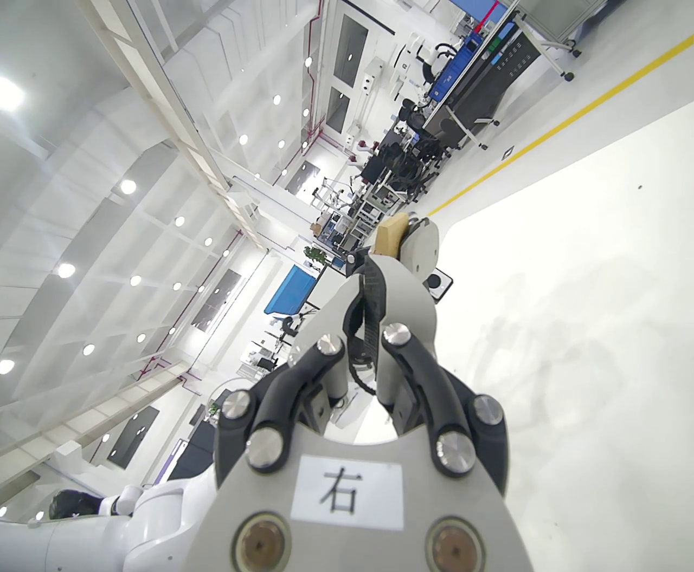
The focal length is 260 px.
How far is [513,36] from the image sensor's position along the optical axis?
6.715 ft

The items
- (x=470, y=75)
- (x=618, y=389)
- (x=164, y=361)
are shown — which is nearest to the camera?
(x=618, y=389)

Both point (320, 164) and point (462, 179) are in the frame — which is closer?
point (462, 179)

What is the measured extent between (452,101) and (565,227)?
127.27 inches

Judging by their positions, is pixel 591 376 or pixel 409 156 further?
pixel 409 156

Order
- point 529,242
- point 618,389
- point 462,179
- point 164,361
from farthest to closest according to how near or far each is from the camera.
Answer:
point 164,361 > point 462,179 > point 529,242 > point 618,389

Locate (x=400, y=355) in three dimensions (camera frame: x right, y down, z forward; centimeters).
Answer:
(1.6, 2.6, 8.2)

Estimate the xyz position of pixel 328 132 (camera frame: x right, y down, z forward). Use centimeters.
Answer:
(-50.5, -327.7, 599.3)

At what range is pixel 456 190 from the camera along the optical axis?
3.011 metres

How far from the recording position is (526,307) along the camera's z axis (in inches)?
12.44

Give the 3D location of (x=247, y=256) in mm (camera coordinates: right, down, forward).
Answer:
(-2460, -400, 6204)

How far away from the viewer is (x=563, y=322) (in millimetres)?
261

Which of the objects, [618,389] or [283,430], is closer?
[283,430]

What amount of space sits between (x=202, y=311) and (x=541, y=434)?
6683 mm

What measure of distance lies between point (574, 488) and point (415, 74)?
4.675 metres

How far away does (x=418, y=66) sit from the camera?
3.526 m

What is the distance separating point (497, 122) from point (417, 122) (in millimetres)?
1506

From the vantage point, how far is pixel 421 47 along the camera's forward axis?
10.848 feet

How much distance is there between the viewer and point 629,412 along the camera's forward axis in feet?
0.565

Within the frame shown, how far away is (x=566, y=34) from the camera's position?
200.7 centimetres

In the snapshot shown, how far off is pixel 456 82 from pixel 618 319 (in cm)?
305.8

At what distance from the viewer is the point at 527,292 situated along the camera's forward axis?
1.071 feet

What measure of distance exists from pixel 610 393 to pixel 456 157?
4.155 meters
